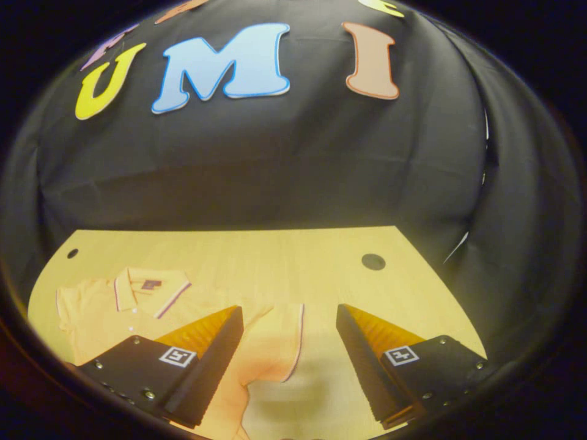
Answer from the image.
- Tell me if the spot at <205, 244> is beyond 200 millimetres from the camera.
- Yep
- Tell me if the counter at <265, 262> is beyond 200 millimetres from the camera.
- Yep
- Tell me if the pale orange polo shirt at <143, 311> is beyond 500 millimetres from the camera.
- Nope
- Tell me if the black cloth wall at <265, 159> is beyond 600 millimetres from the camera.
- Nope
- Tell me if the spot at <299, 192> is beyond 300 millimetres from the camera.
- Yep
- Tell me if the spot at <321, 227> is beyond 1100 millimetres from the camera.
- Nope
